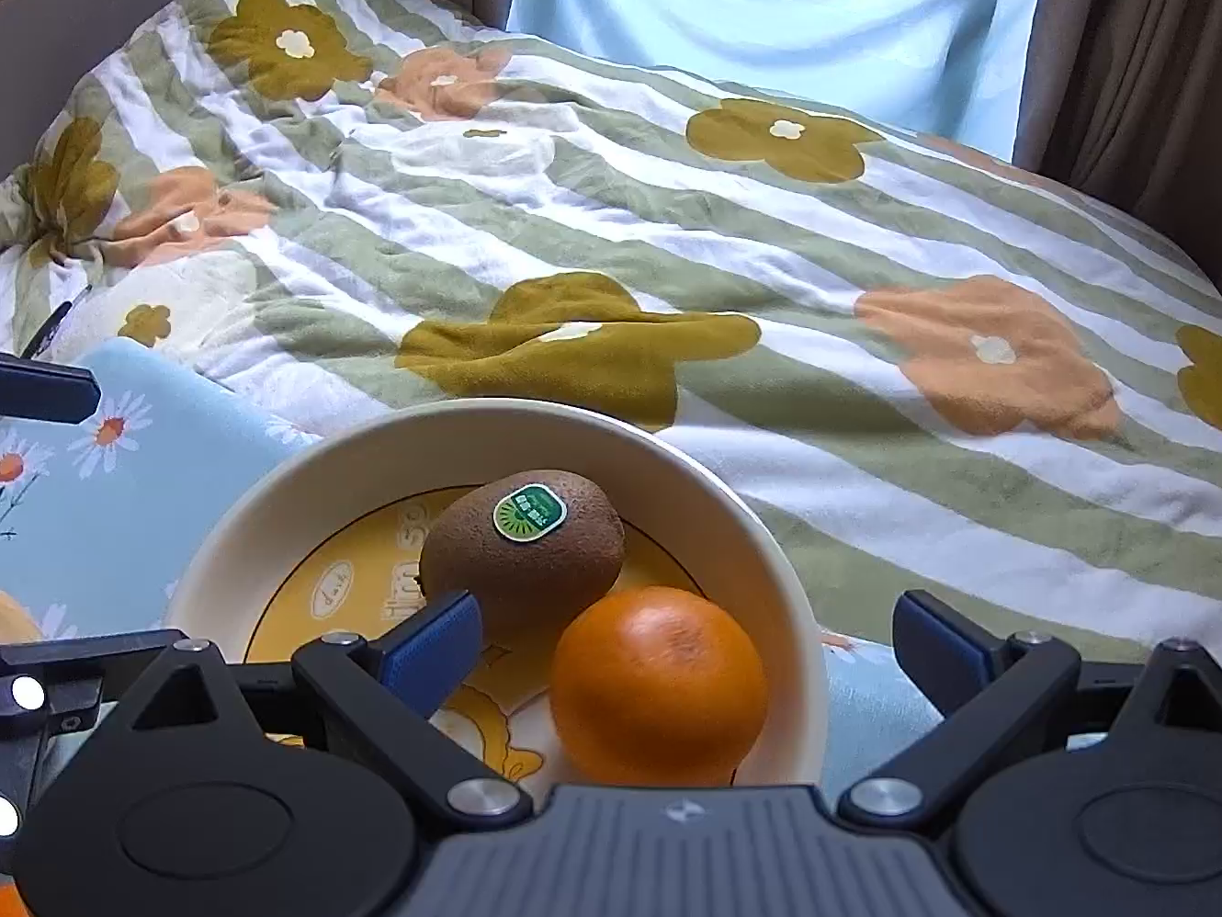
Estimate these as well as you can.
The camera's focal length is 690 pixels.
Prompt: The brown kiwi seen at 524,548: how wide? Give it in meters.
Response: The brown kiwi seen at 524,548: about 0.065 m.

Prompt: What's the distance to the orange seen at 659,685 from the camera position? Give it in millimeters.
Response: It's 155 mm away.

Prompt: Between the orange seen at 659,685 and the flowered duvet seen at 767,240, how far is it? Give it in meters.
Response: Around 0.647 m.

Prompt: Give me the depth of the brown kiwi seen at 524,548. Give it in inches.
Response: Maybe 7.5 in.

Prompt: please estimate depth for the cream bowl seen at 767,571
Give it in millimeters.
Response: Roughly 201 mm.

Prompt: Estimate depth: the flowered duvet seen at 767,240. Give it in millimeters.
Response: I'd estimate 731 mm.

